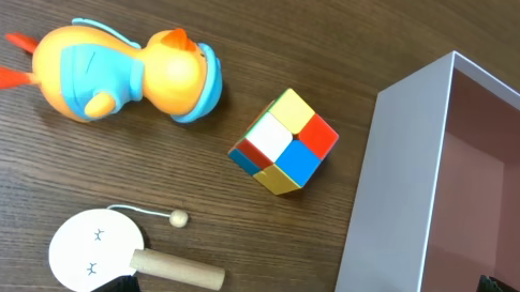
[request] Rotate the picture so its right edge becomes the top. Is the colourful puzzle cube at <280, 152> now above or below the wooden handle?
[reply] above
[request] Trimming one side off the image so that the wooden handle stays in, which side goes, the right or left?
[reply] right
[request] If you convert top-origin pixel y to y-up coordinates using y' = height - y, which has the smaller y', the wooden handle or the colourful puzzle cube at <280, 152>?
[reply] the wooden handle
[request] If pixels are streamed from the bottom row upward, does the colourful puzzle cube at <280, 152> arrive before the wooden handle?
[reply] no
